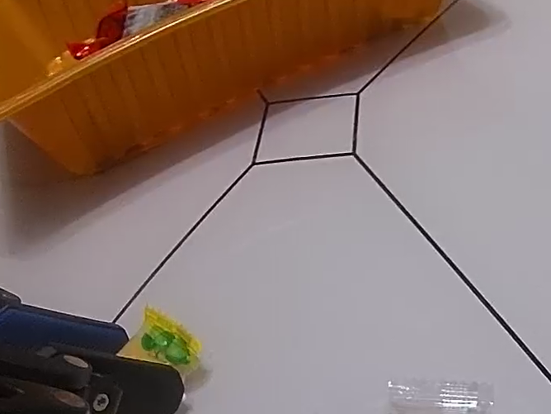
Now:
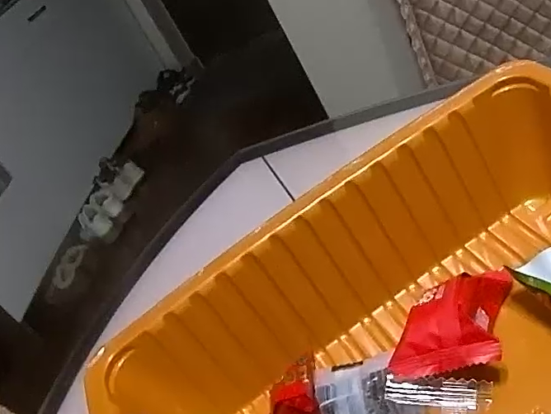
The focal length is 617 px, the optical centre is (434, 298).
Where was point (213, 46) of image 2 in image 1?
out of view
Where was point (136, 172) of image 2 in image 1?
hidden
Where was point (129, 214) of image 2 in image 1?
hidden
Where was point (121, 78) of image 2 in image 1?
out of view
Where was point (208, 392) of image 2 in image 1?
[54, 29]
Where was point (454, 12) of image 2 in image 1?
out of view
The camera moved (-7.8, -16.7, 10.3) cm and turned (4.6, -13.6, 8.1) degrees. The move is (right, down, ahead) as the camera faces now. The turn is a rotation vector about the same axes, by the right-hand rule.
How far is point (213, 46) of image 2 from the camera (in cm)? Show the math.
In image 1: out of view, so can't triangulate
Depth by eye ≈ 276.9 cm
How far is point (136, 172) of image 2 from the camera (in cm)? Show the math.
In image 1: hidden, so can't triangulate
Depth by eye ≈ 224.4 cm
